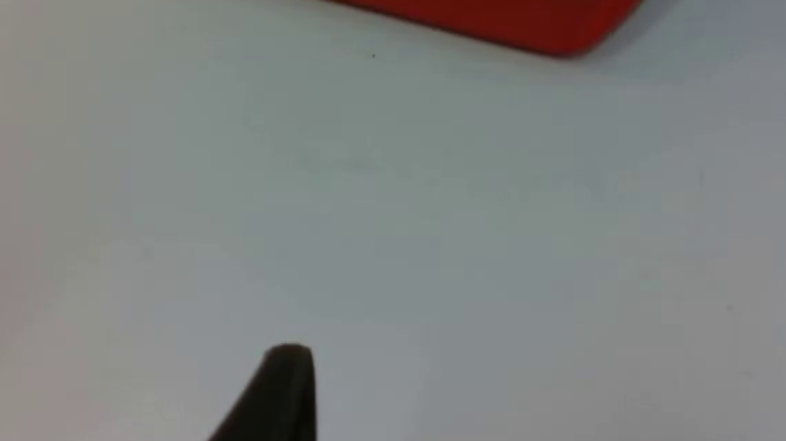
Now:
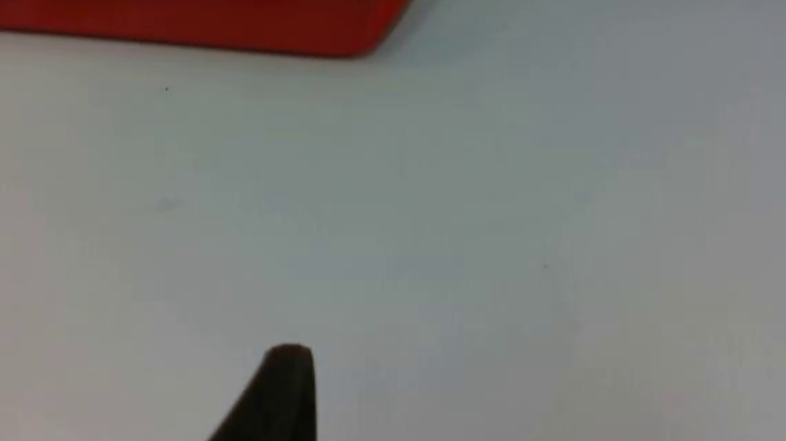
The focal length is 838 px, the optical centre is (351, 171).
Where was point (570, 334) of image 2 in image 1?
[737, 382]
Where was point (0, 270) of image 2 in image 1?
[195, 191]
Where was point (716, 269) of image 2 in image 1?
out of view
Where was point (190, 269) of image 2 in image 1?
[363, 228]
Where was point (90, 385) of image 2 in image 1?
[254, 312]
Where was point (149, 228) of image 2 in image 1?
[332, 181]
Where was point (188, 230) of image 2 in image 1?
[367, 192]
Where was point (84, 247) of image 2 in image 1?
[271, 186]
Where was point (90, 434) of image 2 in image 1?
[246, 356]
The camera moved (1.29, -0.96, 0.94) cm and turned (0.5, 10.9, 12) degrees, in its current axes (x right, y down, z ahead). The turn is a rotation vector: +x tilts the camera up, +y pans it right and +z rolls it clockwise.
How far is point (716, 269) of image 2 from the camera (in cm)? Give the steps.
Match in image 1: out of view, so can't triangulate
Depth ≈ 45.0 cm
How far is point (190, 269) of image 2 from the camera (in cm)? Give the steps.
Match in image 1: (363, 228)
Lens distortion: small
With the camera's turn undone = (363, 228) rotated by (-0.5, -10.9, -12) degrees = (216, 249)
Shift in x = 216 − 190 = 26 px
Pixels from centre = 216 − 351 = -135 px
Depth = (focal length × move right − pixels from centre × move ahead) / shift = (838 × 1.29 − (-135) × 0.94) / 26 = (1081.02 − (-126.9)) / 26 = 1207.92 / 26 = 46.5 cm
